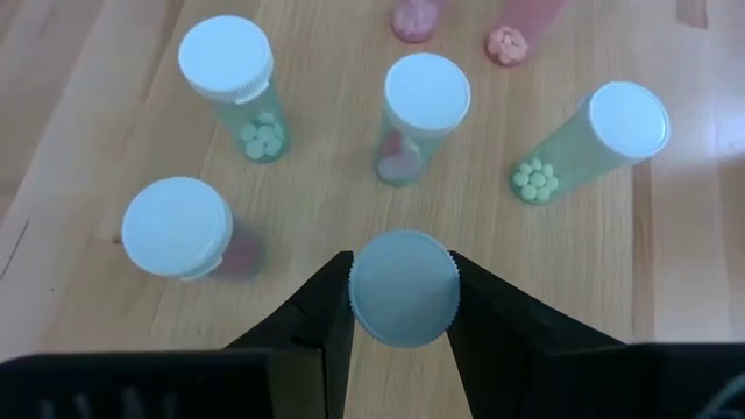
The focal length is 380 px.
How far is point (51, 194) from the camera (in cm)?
19.9
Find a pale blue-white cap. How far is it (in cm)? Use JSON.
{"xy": [404, 281], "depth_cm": 8.9}
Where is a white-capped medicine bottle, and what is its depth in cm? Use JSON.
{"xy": [226, 58], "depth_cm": 10.9}
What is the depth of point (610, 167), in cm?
12.1
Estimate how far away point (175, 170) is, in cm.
20.7
